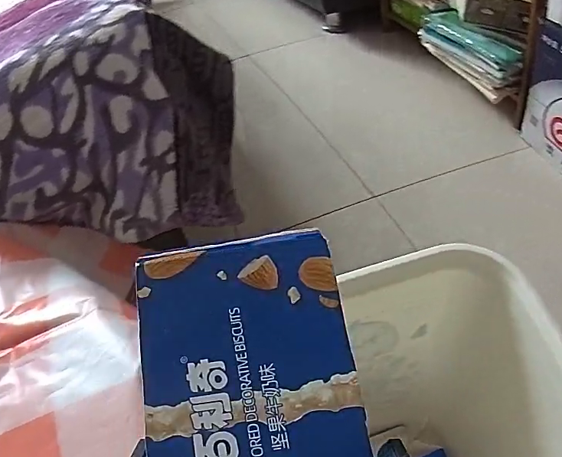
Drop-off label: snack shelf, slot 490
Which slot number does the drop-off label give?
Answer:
Slot 490
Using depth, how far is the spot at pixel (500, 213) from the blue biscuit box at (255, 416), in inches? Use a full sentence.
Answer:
The distance separating the spot at pixel (500, 213) and the blue biscuit box at (255, 416) is roughly 25.2 inches.
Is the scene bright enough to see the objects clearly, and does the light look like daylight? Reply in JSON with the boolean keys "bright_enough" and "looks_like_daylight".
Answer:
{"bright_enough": true, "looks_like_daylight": true}
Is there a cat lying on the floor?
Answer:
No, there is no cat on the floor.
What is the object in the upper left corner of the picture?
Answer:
It is a purple patterned cloth with pale and dark shapes on it.
